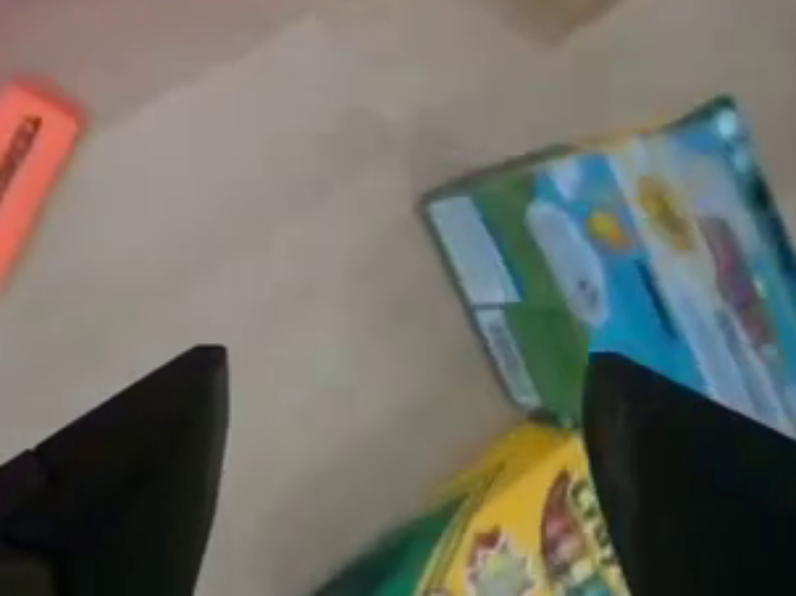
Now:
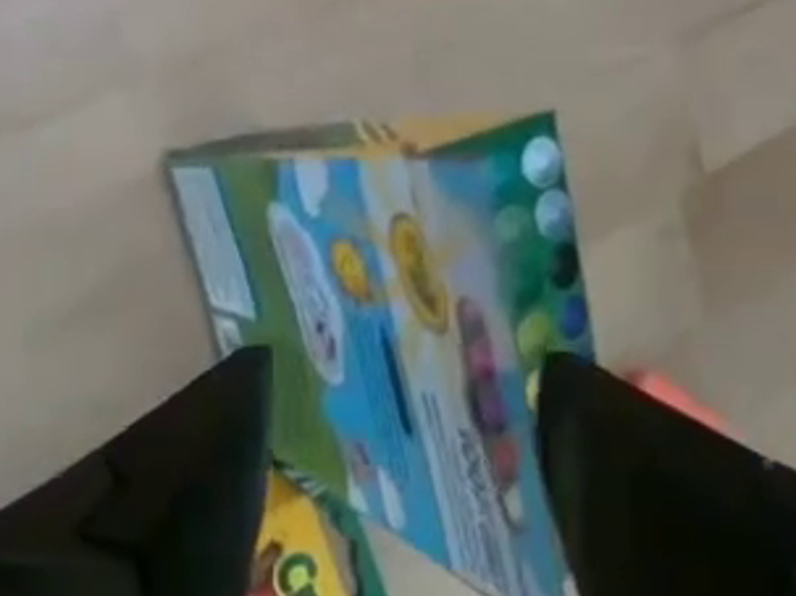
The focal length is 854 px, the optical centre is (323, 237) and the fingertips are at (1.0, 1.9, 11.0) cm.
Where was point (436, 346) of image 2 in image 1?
[687, 261]
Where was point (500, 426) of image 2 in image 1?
[750, 302]
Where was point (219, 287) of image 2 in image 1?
[480, 287]
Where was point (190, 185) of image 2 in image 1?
[446, 214]
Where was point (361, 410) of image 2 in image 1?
[627, 335]
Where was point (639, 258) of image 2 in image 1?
out of view
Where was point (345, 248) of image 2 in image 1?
[601, 215]
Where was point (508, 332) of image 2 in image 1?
[747, 229]
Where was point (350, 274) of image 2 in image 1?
[607, 233]
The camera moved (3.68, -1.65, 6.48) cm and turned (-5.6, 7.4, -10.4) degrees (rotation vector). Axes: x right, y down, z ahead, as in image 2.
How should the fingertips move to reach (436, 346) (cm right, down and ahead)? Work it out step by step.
In image 1: (687, 261)
Lens distortion: small
With the camera's turn undone = (687, 261) rotated by (5.6, -7.4, 10.4) degrees = (561, 231)
Shift in x = 561 - 436 = 125 px
Pixels from centre = 561 - 323 = 238 px
Depth = (focal length × move right - pixels from centre × move ahead) / shift = (854 × 3.68 - 238 × 6.48) / 125 = (3142.72 - 1542.24) / 125 = 1600.48 / 125 = 12.8 cm
Right of the camera = (x - centre x) × depth / focal length = (436 - 323) × 12.8 / 854 = 1.7 cm
Down from the camera = (y - centre y) × depth / focal length = (346 - 237) × 12.8 / 854 = 1.6 cm
From the fingertips = (right, down, depth) - fingertips = (1.7, 1.6, 12.8) - (1.0, 1.9, 11.0) = (0.7, -0.3, 1.8) cm
Between the fingers? no
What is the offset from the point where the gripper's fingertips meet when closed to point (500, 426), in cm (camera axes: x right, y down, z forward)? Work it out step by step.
In image 1: (750, 302)
Lens distortion: small
With the camera's turn undone = (750, 302) rotated by (5.6, -7.4, 10.4) degrees = (608, 279)
Shift in y = 279 - 426 = -147 px
Pixels from centre = 279 - 237 = 42 px
Depth = (focal length × move down - pixels from centre × move ahead) / shift = (854 × (-1.65) - 42 × 6.48) / (-147) = (-1409.1 - 272.16) / (-147) = -1681.26 / (-147) = 11.4 cm
Right of the camera = (x - centre x) × depth / focal length = (500 - 323) × 11.4 / 854 = 2.4 cm
Down from the camera = (y - centre y) × depth / focal length = (426 - 237) × 11.4 / 854 = 2.5 cm
From the fingertips = (right, down, depth) - fingertips = (2.4, 2.5, 11.4) - (1.0, 1.9, 11.0) = (1.4, 0.6, 0.4) cm
Between the fingers? yes
